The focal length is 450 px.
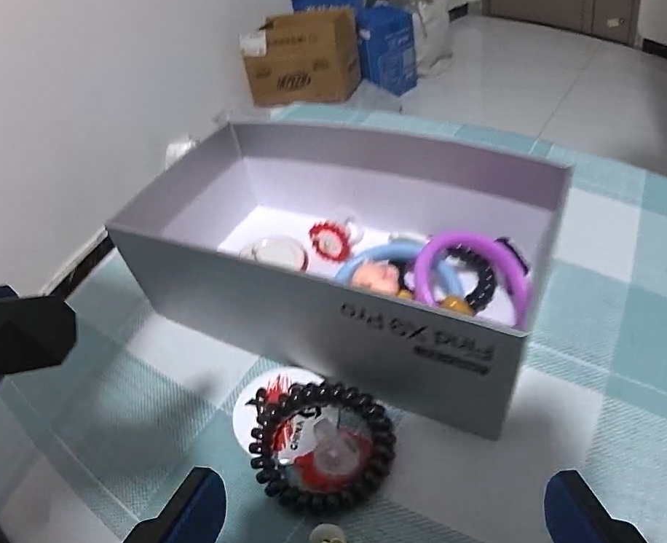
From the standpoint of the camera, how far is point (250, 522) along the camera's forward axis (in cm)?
14.1

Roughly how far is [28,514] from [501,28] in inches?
95.90

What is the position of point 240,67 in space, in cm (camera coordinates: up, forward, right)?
(57.2, 114.2, -26.6)

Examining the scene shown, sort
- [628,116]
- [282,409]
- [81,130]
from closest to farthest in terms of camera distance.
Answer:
[282,409] < [81,130] < [628,116]

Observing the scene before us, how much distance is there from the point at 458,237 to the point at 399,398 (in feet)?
0.232

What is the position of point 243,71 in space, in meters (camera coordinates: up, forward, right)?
(0.565, 1.158, -0.260)

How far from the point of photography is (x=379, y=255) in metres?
0.204

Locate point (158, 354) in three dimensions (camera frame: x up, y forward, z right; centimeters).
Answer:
(-3.8, 20.7, -8.7)

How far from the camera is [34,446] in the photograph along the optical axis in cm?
18.0

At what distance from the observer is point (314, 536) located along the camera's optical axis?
12.8cm

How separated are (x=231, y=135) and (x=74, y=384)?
0.158 meters

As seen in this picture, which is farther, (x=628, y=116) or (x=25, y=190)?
(x=628, y=116)

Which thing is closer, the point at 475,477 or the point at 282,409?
the point at 475,477

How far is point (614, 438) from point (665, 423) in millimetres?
25

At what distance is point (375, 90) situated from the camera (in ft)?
3.887

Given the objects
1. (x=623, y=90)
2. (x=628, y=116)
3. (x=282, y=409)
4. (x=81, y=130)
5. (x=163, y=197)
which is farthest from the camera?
(x=623, y=90)

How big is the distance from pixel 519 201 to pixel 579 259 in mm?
53

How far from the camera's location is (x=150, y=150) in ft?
3.352

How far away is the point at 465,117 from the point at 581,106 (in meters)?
0.418

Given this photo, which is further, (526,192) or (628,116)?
(628,116)

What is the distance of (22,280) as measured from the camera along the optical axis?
833 mm

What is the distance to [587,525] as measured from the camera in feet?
0.230

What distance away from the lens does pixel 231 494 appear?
0.492ft
